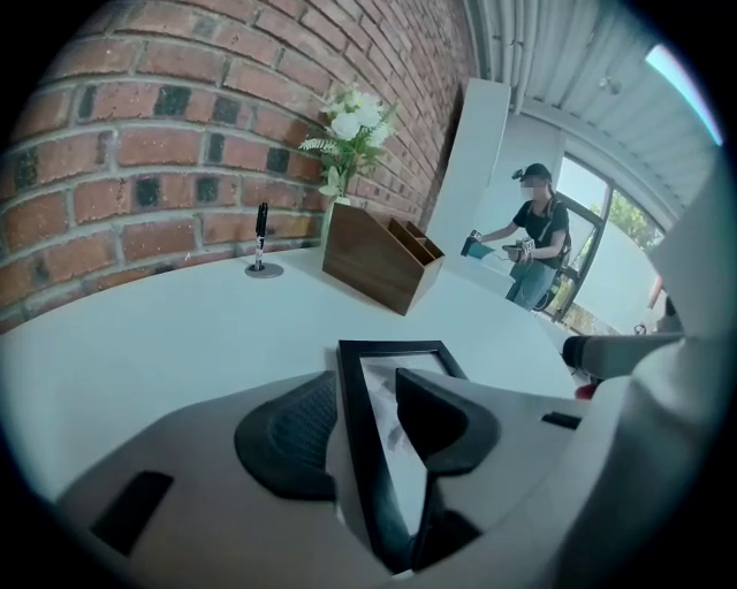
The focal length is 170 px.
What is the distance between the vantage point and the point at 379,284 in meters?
0.24

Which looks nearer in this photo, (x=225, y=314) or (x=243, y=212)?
(x=225, y=314)

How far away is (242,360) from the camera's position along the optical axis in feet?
0.37

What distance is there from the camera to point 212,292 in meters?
0.16

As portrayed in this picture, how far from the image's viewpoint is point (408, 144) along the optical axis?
1.700 ft

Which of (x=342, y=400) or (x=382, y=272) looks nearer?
(x=342, y=400)

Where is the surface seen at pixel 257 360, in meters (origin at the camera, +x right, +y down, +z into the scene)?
(-0.085, 0.055, 0.117)

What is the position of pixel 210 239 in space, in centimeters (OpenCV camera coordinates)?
(-23.4, -7.5, 20.3)

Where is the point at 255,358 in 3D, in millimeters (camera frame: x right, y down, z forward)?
(-87, 54, 117)

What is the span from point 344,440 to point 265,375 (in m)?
0.07

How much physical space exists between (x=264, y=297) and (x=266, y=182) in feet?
0.65

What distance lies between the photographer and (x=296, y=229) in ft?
1.10

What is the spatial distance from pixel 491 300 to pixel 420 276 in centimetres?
32.3

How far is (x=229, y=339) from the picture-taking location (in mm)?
123

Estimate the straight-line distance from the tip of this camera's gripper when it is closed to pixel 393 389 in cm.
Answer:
2.1

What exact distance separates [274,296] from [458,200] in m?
1.05

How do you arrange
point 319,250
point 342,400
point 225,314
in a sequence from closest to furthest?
point 342,400 → point 225,314 → point 319,250

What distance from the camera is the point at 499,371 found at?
0.17m

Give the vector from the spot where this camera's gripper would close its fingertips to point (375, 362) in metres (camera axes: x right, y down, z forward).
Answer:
(0.000, 0.005, 0.022)

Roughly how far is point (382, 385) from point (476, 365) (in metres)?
0.13

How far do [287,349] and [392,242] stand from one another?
6.57 inches

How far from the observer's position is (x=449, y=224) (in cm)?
92.5

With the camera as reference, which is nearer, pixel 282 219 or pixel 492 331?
pixel 492 331

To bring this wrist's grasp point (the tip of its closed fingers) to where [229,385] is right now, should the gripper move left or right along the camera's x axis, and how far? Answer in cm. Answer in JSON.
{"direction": "left", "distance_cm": 10.1}

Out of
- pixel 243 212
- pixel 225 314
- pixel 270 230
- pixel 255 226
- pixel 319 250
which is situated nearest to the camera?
pixel 225 314

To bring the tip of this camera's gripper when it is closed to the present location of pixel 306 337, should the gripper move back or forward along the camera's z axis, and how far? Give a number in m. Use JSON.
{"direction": "forward", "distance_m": 0.043}

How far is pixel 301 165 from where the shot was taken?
27.1 centimetres
